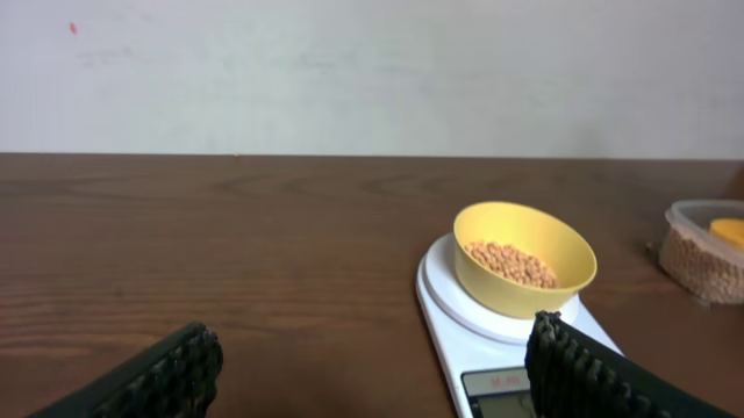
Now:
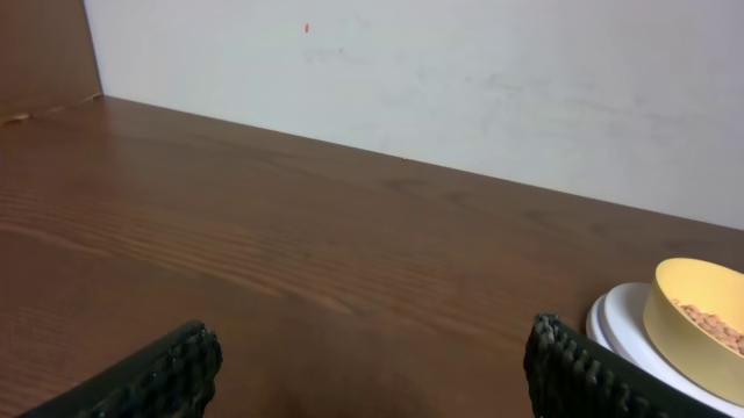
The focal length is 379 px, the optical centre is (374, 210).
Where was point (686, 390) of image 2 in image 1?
[488, 319]
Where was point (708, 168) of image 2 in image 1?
[507, 112]
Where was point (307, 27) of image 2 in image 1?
[73, 27]
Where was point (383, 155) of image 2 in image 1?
[211, 155]
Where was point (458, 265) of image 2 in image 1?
[296, 257]
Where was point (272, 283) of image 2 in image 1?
[75, 341]
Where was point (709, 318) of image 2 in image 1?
[505, 250]
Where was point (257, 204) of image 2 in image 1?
[51, 250]
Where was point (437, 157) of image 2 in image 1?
[270, 146]
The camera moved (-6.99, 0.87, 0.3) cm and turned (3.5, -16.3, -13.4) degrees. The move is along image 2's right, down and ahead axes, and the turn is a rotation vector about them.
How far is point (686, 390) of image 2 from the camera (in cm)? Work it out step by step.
Match in image 1: (488, 319)
Lens distortion: small
Corrected for the turn = (488, 319) rotated by (-3.5, 16.3, 13.4) degrees = (586, 402)
Parallax in x = 586 - 686 = -100 px
Pixels from centre = 586 - 374 = 212 px
Depth = (focal length · move right - pixels from centre · move ahead) / parallax = (379 · (-6.99) - 212 · 0.3) / (-100) = (-2649.21 - 63.6) / (-100) = -2712.81 / (-100) = 27.1 cm
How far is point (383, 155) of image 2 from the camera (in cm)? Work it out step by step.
Match in image 1: (211, 155)
Lens distortion: small
Corrected for the turn = (211, 155) rotated by (-3.5, 16.3, 13.4) degrees = (340, 160)
Parallax in x = 340 - 383 = -43 px
Pixels from centre = 340 - 374 = -34 px
Depth = (focal length · move right - pixels from centre · move ahead) / parallax = (379 · (-6.99) - (-34) · 0.3) / (-43) = (-2649.21 - (-10.2)) / (-43) = -2639.01 / (-43) = 61.4 cm
